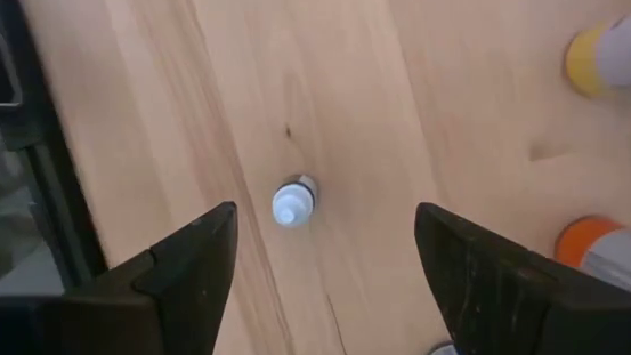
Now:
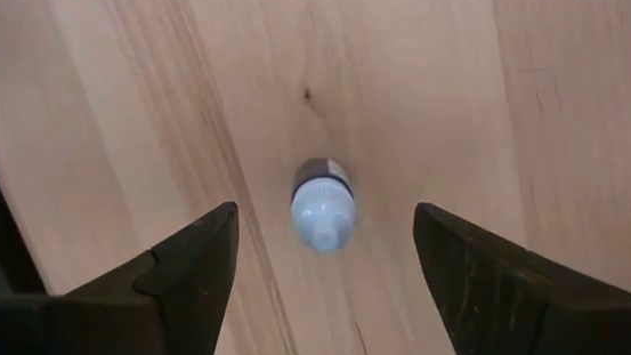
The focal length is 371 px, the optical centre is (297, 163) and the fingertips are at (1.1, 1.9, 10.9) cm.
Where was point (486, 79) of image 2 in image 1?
[406, 117]
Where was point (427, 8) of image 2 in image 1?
[364, 74]
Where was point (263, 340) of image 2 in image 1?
[259, 307]
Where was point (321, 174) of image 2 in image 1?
[292, 182]
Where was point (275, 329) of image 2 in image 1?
[269, 300]
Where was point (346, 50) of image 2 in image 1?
[313, 103]
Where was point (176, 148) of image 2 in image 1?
[200, 165]
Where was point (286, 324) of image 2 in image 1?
[277, 296]
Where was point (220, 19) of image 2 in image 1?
[232, 84]
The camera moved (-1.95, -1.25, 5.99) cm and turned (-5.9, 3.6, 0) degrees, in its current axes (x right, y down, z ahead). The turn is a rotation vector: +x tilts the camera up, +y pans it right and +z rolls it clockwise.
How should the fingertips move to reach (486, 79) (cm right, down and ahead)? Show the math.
Match in image 1: (406, 117)
Lens distortion: small
With the camera's turn undone = (406, 117) rotated by (5.9, -3.6, 0) degrees = (383, 79)
Disparity in x = 383 - 486 = -103 px
Pixels from centre = 383 - 297 = 86 px
Depth = (focal length * move right - pixels from centre * move ahead) / disparity = (371 * (-1.95) - 86 * 5.99) / (-103) = (-723.45 - 515.14) / (-103) = -1238.59 / (-103) = 12.0 cm
Right of the camera = (x - centre x) * depth / focal length = (486 - 297) * 12.0 / 371 = 6.1 cm
Down from the camera = (y - centre y) * depth / focal length = (79 - 163) * 12.0 / 371 = -2.7 cm
From the fingertips = (right, down, depth) - fingertips = (6.1, -2.7, 12.0) - (1.1, 1.9, 10.9) = (5.0, -4.6, 1.1) cm
Would the fingertips close on that exact spot? no
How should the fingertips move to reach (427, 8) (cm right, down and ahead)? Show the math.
Match in image 1: (364, 74)
Lens distortion: small
With the camera's turn undone = (364, 74) rotated by (5.9, -3.6, 0) degrees = (342, 33)
Disparity in x = 342 - 427 = -85 px
Pixels from centre = 342 - 297 = 45 px
Depth = (focal length * move right - pixels from centre * move ahead) / disparity = (371 * (-1.95) - 45 * 5.99) / (-85) = (-723.45 - 269.55) / (-85) = -993 / (-85) = 11.7 cm
Right of the camera = (x - centre x) * depth / focal length = (427 - 297) * 11.7 / 371 = 4.1 cm
Down from the camera = (y - centre y) * depth / focal length = (8 - 163) * 11.7 / 371 = -4.9 cm
From the fingertips = (right, down, depth) - fingertips = (4.1, -4.9, 11.7) - (1.1, 1.9, 10.9) = (3.0, -6.8, 0.8) cm
Would the fingertips close on that exact spot? no
